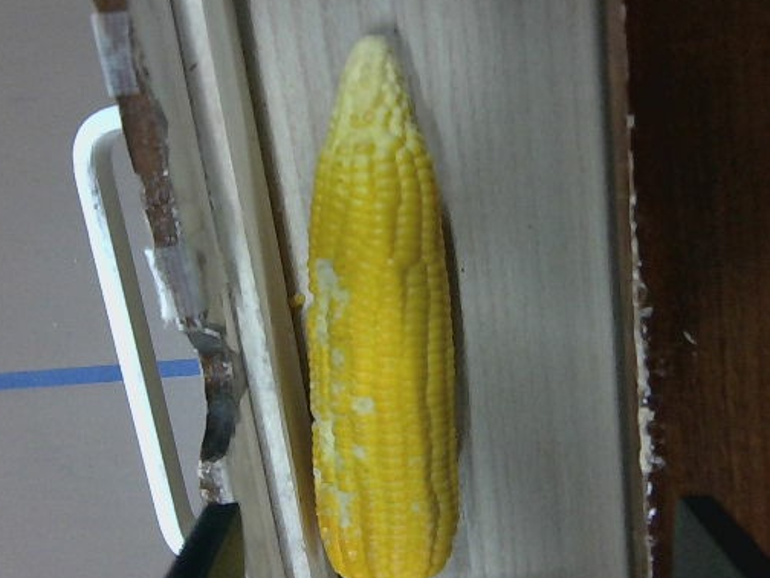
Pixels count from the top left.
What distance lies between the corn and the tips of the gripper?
7.2 centimetres
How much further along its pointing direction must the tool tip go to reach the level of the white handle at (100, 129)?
7.5 centimetres
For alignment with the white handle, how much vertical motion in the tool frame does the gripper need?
up 9.1 centimetres
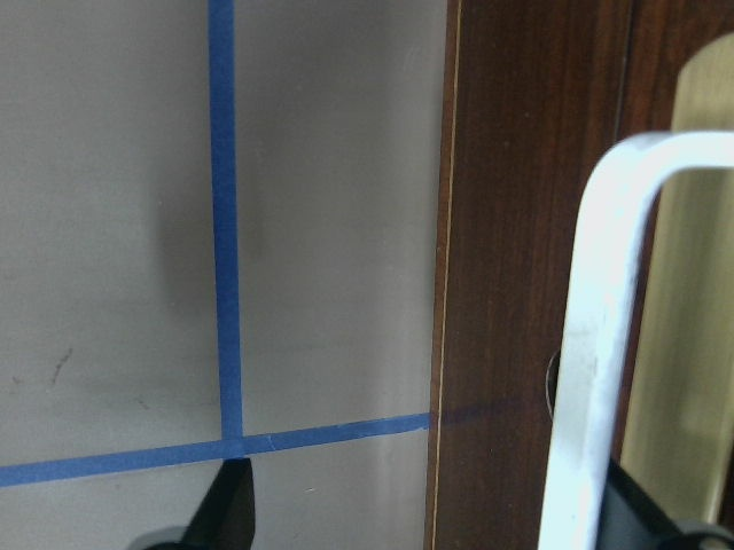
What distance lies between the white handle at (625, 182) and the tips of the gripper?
10.0 centimetres
